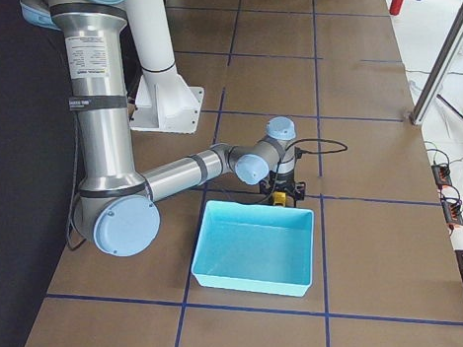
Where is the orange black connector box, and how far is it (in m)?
(441, 173), 1.380 m
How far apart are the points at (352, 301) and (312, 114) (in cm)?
77.5
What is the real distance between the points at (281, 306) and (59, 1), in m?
0.843
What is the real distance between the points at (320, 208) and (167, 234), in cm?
50.5
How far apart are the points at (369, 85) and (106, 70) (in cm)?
127.3
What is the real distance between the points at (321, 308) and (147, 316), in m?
0.482
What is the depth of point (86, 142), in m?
0.622
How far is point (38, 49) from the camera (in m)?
1.038
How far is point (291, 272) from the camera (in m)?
1.072
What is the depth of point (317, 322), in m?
0.994
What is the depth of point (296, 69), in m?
1.643
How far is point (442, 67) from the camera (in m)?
1.222
